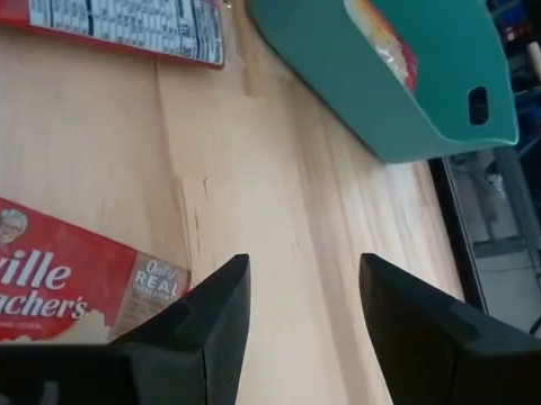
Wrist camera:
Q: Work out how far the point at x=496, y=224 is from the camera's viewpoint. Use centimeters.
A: 271 centimeters
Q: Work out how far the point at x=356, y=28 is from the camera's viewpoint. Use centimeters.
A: 26 centimeters
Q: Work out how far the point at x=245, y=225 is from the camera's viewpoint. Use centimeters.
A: 24 centimeters
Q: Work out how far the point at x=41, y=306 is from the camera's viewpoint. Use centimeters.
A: 14 centimeters
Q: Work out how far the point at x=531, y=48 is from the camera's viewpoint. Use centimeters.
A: 220 centimeters
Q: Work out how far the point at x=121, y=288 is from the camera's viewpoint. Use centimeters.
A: 16 centimeters
